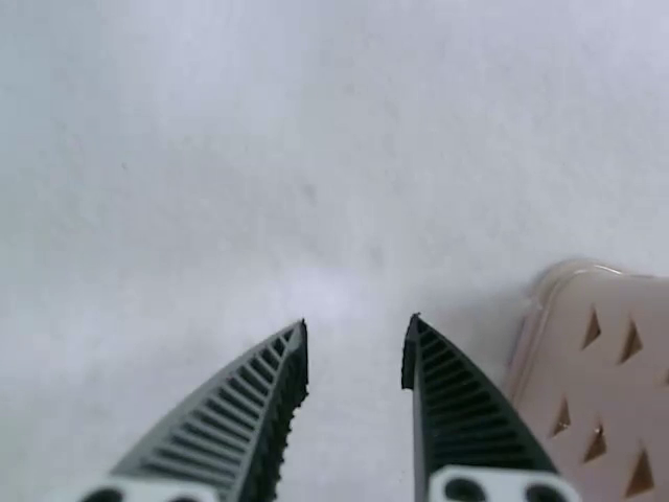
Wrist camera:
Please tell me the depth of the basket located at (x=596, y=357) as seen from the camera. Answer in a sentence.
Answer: The distance between the lens and the basket located at (x=596, y=357) is 13.1 cm.
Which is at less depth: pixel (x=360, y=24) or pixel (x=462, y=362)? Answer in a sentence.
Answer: Of pixel (x=360, y=24) and pixel (x=462, y=362), the camera is closer to pixel (x=462, y=362).
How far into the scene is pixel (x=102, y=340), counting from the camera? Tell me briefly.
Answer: Looking through the camera, pixel (x=102, y=340) is about 15.6 cm away.
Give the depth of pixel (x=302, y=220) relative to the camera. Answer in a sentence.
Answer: From the viewpoint of this photo, pixel (x=302, y=220) is 16.0 cm away.
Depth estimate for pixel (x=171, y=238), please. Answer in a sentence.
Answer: As far as I can tell, pixel (x=171, y=238) is 15.7 cm from the camera.
